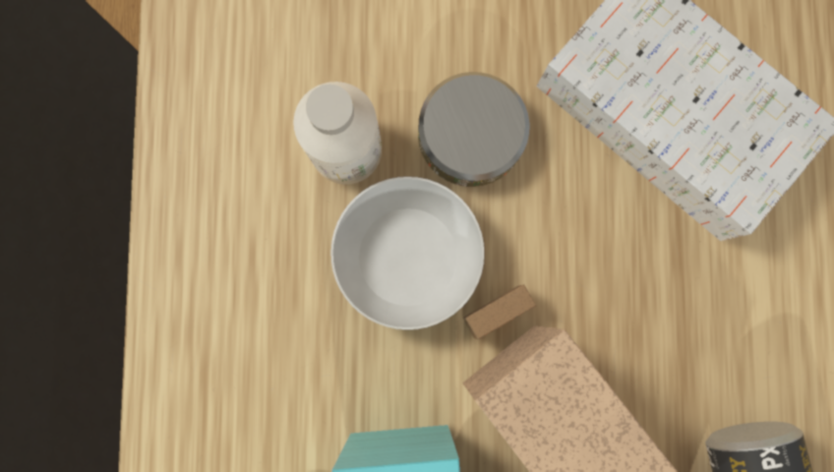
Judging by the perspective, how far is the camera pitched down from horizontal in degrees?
84
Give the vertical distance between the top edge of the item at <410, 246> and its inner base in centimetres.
4.2
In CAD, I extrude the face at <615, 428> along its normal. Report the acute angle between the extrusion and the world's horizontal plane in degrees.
90
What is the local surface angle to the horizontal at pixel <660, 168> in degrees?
90
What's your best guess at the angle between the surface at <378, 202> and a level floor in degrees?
63
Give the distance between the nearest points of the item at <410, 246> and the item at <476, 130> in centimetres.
1.3
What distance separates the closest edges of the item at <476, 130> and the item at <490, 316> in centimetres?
8.4
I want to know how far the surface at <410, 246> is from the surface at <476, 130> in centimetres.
10.4
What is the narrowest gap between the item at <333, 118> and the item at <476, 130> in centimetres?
2.9
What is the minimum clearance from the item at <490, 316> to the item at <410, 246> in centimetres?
0.9
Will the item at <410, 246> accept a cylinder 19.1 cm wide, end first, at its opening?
No
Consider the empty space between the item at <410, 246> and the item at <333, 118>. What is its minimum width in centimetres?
1.5
